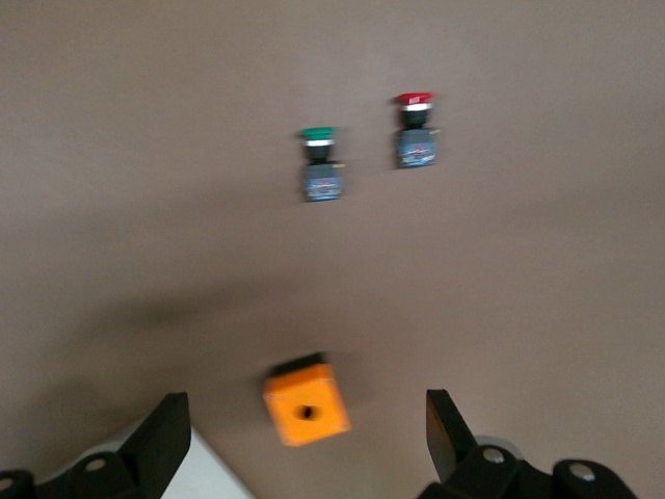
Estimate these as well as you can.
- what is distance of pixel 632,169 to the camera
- 49.4cm.
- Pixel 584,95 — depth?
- 46.5cm.
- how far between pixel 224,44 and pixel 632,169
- 50.4cm.
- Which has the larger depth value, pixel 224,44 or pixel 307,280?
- Pixel 307,280.
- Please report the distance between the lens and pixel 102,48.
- 40.8cm.
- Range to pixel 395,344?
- 52.7cm.
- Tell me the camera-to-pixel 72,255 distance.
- 45.8cm.
